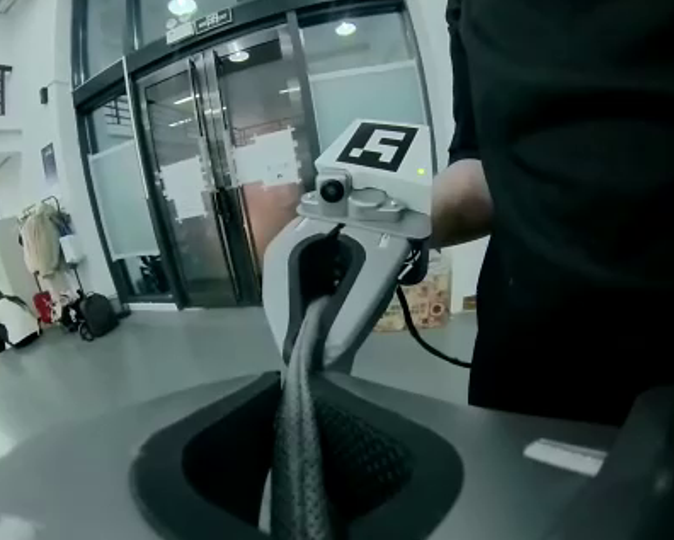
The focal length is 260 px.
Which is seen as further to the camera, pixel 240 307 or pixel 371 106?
pixel 240 307

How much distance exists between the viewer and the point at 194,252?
2.077 metres

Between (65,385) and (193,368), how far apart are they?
104.0cm

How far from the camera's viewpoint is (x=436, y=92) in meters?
1.438

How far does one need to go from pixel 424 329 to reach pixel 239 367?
4.065 ft

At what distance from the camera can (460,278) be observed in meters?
1.773

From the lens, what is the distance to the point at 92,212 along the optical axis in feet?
6.128

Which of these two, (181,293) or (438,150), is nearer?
(438,150)

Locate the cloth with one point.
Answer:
[303, 501]

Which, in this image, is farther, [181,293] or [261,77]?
[181,293]

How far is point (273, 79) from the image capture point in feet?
5.107

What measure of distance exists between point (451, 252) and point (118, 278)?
10.455 feet

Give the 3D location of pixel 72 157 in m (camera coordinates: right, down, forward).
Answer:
(-2.545, -1.083, 1.570)

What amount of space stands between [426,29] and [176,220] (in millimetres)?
2427

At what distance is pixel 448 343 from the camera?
5.201 ft

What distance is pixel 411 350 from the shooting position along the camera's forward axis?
1.578 meters

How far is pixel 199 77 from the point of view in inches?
59.81

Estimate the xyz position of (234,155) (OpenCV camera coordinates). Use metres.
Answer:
(-0.779, -0.887, 1.764)
